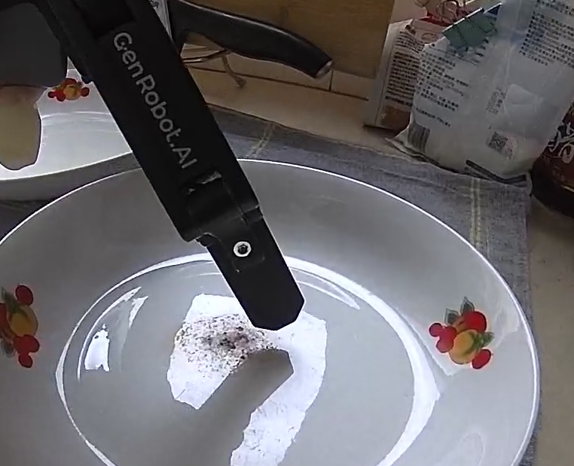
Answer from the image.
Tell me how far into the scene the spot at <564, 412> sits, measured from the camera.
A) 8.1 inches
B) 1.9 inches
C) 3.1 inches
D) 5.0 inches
A
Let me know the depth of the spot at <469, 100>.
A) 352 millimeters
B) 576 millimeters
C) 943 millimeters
A
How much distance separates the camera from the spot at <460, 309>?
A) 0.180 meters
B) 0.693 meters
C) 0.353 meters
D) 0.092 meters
A
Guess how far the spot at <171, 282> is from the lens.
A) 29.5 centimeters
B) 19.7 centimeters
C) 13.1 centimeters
B
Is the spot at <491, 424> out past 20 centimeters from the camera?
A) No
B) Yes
A
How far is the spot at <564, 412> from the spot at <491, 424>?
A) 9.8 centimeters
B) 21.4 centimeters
A
